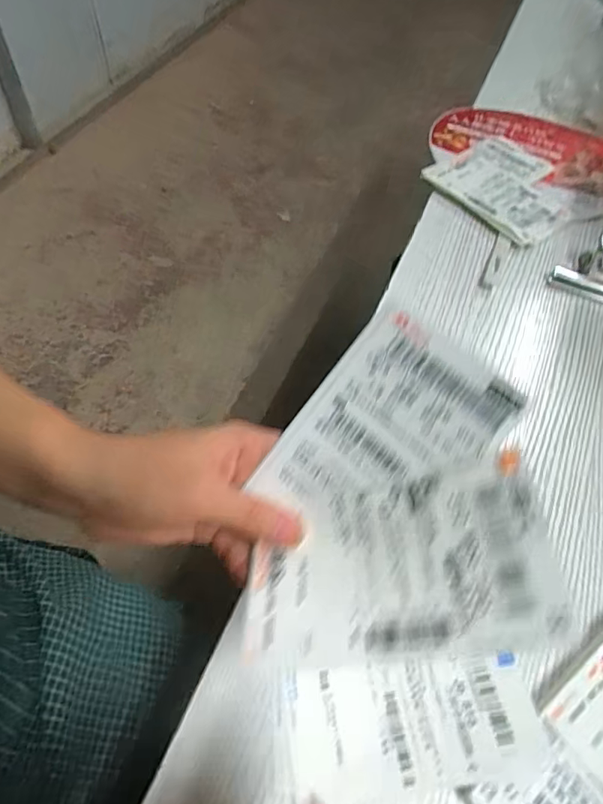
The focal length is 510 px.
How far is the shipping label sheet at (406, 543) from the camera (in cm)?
21.7
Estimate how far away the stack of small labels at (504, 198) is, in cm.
54.3
